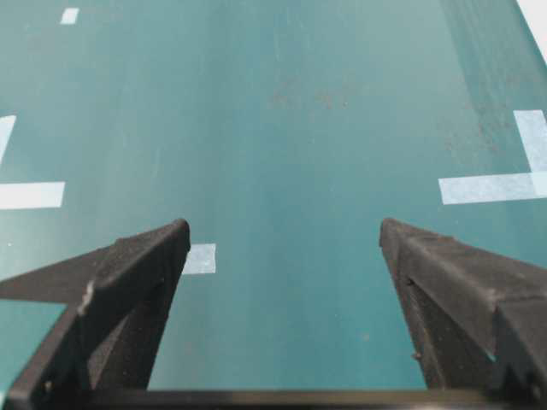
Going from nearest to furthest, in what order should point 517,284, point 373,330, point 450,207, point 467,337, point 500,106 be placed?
1. point 517,284
2. point 467,337
3. point 373,330
4. point 450,207
5. point 500,106

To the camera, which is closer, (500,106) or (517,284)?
(517,284)

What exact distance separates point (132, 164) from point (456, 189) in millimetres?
192

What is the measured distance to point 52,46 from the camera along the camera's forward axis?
1.317ft

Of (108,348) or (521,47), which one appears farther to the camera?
(521,47)

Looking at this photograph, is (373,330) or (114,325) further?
(373,330)

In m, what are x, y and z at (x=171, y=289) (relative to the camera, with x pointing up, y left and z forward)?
(-0.021, 0.027, 0.151)

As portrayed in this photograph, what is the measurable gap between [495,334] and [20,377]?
0.246ft

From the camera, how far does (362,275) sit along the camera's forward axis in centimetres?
29.0

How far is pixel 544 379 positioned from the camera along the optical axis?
0.08 m

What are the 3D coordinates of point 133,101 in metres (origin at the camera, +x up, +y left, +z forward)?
(0.074, 0.091, 0.367)

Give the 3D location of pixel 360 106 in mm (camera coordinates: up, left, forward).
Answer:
(68, -57, 356)

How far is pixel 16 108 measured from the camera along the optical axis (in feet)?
1.21

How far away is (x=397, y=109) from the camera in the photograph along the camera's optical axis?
1.157 feet

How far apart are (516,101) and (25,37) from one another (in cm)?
34.7

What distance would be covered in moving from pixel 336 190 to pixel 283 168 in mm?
35

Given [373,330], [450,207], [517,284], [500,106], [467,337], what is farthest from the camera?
[500,106]

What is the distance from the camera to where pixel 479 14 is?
399 mm

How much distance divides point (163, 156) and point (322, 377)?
16.4 centimetres

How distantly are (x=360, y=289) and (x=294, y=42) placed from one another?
0.19m

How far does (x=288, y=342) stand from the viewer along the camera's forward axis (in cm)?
27.2

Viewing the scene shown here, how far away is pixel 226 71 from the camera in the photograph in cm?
37.9

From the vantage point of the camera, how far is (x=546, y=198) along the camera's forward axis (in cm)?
31.2
